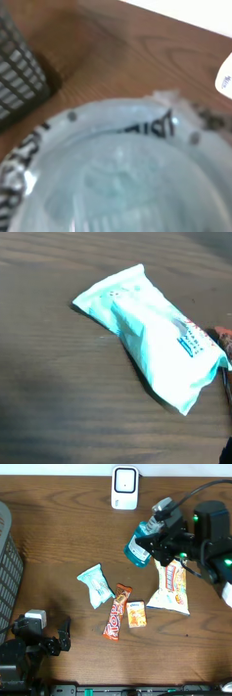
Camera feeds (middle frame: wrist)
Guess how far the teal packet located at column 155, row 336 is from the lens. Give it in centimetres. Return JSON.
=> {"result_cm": 24.0}
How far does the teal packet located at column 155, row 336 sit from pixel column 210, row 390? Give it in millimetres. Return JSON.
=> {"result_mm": 72}
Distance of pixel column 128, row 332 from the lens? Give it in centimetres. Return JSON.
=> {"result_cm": 25.5}
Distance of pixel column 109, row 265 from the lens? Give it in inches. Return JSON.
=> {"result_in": 12.8}
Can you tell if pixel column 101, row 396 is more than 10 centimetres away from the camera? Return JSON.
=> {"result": true}
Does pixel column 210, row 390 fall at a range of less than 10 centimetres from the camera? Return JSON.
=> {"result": false}
